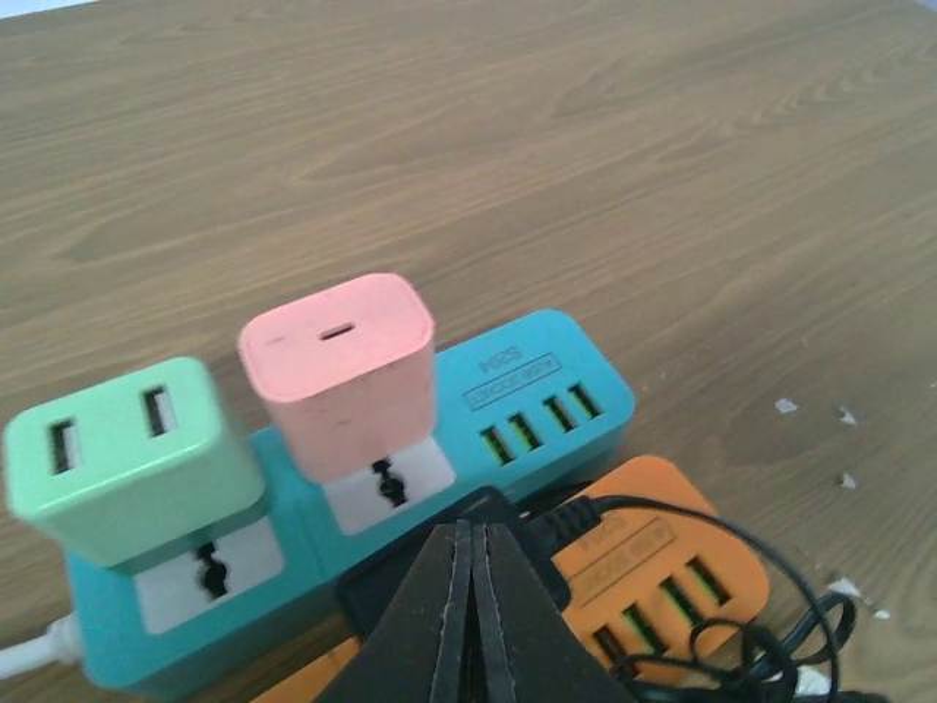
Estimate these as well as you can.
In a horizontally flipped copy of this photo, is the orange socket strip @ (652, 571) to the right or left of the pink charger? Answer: left
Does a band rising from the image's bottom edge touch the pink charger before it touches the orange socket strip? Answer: no
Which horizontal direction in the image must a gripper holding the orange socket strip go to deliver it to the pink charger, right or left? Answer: left
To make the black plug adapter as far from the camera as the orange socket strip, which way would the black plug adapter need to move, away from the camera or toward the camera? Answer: away from the camera
